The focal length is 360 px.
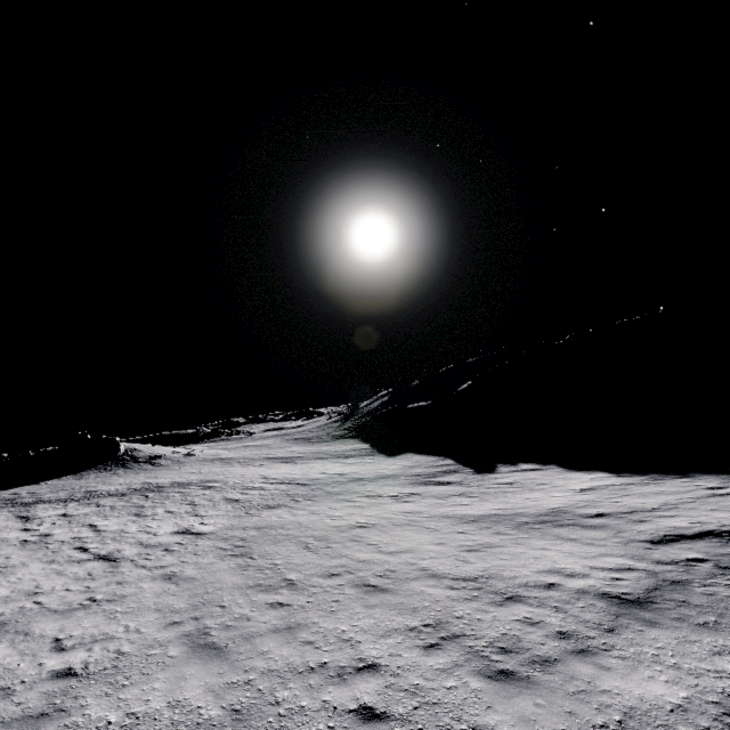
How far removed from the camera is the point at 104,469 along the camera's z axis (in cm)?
3700

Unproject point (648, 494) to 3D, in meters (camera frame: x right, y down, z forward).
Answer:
(12.41, 5.67, 15.98)

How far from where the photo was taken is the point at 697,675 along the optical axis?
20.0 feet

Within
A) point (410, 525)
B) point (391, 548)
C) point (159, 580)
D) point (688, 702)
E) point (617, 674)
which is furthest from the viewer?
point (410, 525)

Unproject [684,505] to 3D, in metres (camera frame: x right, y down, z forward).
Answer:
(12.37, 5.45, 14.12)

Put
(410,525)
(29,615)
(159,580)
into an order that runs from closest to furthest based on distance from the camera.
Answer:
(29,615), (159,580), (410,525)

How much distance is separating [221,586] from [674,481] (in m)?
19.6

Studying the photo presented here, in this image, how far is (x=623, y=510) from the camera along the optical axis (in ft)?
47.5

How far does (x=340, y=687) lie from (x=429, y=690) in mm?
1506

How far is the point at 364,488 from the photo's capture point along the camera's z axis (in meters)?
23.2

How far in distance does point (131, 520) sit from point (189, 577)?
30.9 feet

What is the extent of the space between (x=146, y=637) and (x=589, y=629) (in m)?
9.41

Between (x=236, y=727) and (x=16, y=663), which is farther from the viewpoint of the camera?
(x=16, y=663)

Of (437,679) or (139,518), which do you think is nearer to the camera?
(437,679)

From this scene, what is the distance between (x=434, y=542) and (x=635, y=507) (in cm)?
860

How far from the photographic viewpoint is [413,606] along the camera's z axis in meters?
8.74

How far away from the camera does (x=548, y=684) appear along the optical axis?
19.9 ft

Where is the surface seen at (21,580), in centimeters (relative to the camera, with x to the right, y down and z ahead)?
(-1067, 667, 1132)

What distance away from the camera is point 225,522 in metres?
16.8

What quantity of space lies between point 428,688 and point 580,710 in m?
2.28

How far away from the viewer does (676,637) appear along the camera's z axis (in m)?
7.09

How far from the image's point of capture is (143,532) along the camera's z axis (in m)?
15.9
